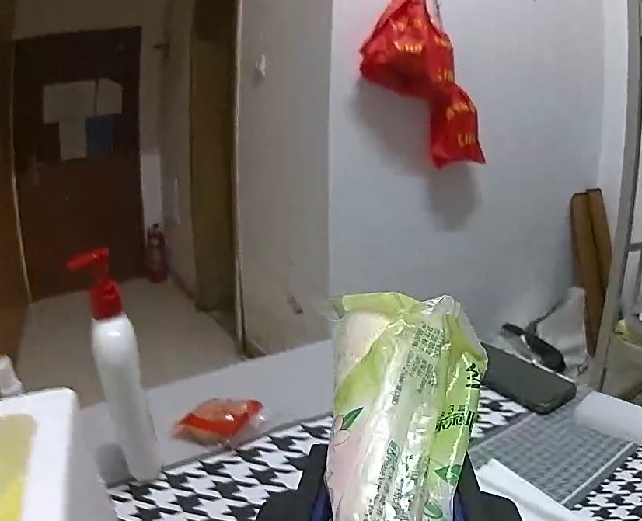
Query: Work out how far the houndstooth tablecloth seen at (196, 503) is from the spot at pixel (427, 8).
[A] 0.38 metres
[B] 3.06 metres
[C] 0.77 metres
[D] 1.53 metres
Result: D
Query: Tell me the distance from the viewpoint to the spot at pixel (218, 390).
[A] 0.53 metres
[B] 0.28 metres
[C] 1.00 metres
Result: A
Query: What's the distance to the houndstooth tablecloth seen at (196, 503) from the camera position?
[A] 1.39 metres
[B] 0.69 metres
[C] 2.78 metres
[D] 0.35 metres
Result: D
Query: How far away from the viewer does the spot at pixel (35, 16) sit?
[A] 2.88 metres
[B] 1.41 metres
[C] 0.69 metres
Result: A
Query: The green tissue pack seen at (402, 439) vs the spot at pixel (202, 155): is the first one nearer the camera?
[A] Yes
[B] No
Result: A
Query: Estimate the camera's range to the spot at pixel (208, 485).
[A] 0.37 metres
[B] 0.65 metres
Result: A
